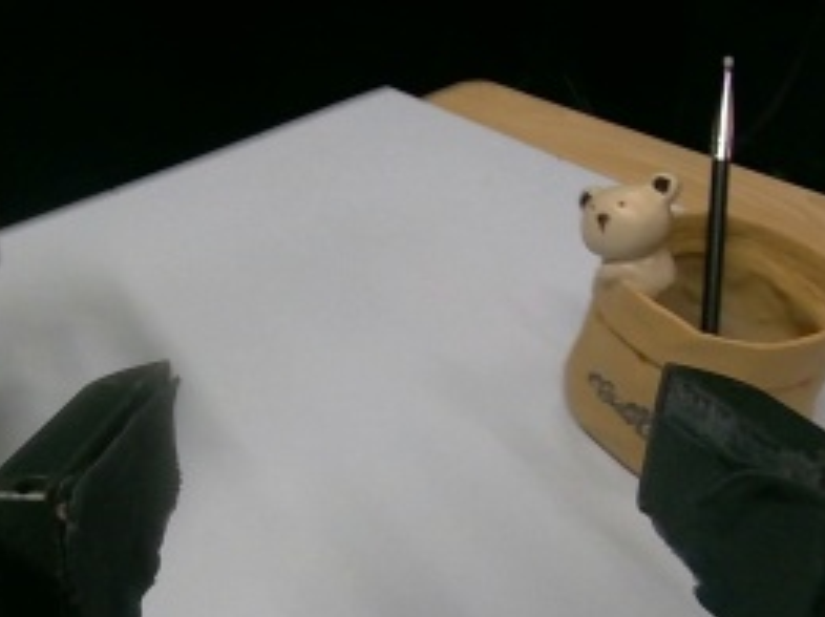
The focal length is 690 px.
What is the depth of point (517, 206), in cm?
41.3
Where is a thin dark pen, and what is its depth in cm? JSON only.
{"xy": [716, 218], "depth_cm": 22.7}
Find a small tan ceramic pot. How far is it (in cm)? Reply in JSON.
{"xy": [795, 297], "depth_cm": 23.0}
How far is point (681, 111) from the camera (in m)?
1.496
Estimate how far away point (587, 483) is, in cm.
25.8
